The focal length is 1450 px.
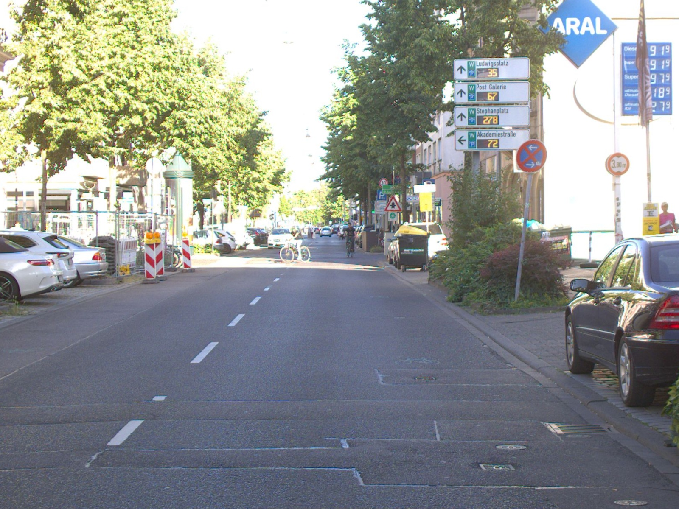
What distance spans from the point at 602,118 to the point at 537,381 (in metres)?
33.8

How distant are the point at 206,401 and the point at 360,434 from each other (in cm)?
238

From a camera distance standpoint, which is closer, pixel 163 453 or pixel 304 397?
pixel 163 453

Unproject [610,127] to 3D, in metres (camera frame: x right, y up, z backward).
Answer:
(8.78, 4.10, -46.99)

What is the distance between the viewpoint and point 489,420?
1167 cm

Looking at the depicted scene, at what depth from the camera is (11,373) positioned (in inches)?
620

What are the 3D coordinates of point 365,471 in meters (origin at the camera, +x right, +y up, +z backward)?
(0.16, -1.36, -9.15)

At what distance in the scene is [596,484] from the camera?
878 centimetres

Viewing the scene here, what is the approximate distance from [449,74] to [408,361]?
20.2 m

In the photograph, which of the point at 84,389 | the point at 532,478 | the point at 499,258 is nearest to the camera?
the point at 532,478

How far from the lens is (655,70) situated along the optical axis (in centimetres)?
3231

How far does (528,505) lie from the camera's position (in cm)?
814

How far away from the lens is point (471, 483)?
8.77 m

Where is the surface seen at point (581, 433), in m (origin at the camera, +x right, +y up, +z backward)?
(1.89, -1.39, -11.34)

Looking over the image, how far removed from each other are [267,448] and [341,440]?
58 centimetres

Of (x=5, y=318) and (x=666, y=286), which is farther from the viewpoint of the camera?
(x=5, y=318)

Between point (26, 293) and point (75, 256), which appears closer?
point (26, 293)

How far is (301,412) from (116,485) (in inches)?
138

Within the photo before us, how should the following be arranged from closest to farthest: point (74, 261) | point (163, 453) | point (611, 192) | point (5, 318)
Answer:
point (163, 453)
point (5, 318)
point (74, 261)
point (611, 192)

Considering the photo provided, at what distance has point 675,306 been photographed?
444 inches

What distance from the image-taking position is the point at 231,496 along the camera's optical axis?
8344 millimetres

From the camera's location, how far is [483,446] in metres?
10.2

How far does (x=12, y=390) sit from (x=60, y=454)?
4253 mm
